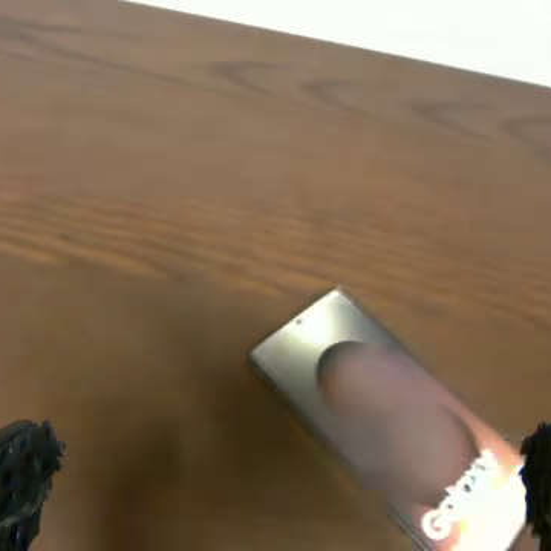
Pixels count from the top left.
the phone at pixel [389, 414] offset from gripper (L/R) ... 55 millimetres right.
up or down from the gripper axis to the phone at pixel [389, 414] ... Down.
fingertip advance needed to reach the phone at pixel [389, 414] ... 147 millimetres.
